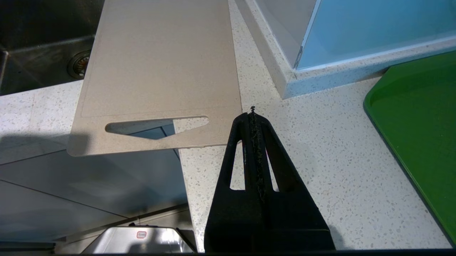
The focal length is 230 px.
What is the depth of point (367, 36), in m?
0.290
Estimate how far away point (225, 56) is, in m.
0.382
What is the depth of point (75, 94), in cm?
36.4
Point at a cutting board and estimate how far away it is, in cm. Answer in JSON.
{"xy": [160, 67], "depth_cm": 37.7}
